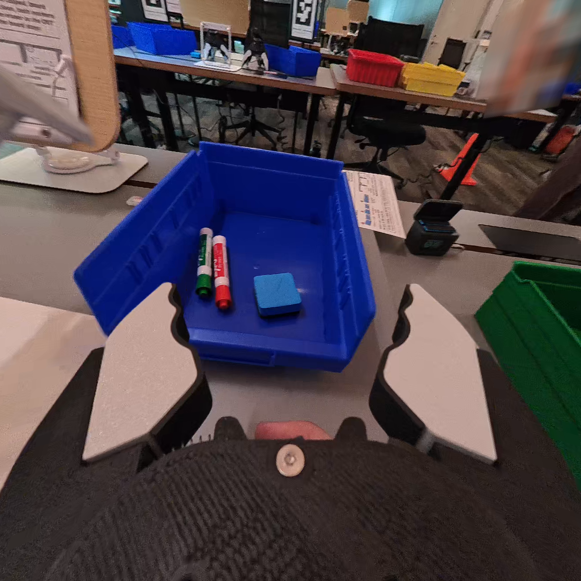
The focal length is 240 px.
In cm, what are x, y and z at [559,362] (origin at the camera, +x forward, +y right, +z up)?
(25.2, 27.8, -7.4)

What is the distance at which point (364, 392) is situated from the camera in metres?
0.240

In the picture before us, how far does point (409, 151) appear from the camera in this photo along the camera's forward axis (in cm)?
305.8

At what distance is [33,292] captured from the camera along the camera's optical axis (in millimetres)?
272

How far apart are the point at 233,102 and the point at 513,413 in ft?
5.931

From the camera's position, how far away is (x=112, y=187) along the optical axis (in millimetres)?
426

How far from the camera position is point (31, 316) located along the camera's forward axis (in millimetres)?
251

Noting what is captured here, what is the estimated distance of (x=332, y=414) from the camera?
22.3cm

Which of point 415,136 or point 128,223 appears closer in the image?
point 128,223

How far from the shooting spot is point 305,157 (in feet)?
1.182

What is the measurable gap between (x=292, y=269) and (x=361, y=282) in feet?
0.499

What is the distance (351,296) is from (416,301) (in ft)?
0.369

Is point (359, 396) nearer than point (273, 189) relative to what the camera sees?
Yes

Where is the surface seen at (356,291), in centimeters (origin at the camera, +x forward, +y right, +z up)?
(21.0, 5.7, -0.1)

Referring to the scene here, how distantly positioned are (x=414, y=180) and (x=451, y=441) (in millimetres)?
2962

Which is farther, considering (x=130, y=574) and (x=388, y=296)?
(x=388, y=296)

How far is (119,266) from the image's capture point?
20.6 cm

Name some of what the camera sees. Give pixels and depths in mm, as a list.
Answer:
- red marker [221, 270]: 299 mm
- green bin [540, 330]: 272 mm
- stand [72, 163]: 450 mm
- black case [432, 229]: 435 mm
- green marker [204, 262]: 304 mm
- square blue eraser [276, 293]: 280 mm
